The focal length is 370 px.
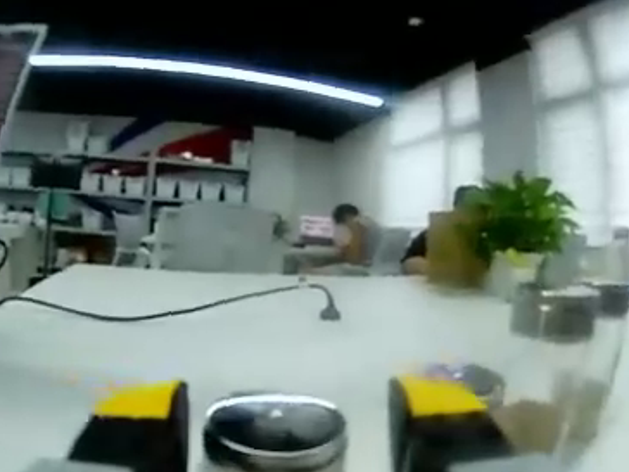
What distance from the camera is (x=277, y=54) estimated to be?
133.99 inches

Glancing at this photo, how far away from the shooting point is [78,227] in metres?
4.438

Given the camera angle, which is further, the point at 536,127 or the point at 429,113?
the point at 429,113

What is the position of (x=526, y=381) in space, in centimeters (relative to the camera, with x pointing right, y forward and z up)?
(11.3, 15.6, -7.7)

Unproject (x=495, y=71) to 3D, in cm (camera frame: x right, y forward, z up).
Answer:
(174.1, 284.7, 152.6)

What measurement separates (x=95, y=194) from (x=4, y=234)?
7.331 feet

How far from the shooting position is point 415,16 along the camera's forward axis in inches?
98.26

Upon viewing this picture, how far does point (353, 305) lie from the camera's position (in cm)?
75.5

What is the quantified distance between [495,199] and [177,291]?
34.58 inches

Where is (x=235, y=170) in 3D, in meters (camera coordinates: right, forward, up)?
(-1.189, 5.302, 0.996)

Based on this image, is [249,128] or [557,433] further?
[249,128]

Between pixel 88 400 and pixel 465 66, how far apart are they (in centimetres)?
395.5

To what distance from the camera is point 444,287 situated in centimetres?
112.7

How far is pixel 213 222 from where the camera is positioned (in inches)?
62.18

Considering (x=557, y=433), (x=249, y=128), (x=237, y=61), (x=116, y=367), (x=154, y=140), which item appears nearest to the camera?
(x=557, y=433)

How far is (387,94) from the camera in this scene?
14.252 feet

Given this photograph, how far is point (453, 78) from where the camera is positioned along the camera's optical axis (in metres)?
3.421

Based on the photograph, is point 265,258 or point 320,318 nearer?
point 320,318

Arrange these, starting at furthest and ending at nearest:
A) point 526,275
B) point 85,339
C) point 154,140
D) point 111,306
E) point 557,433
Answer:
1. point 154,140
2. point 526,275
3. point 111,306
4. point 85,339
5. point 557,433

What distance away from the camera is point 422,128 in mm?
3959

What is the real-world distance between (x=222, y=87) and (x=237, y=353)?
4.901 m

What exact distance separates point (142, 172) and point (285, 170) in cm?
224.7

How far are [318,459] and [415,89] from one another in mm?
4571
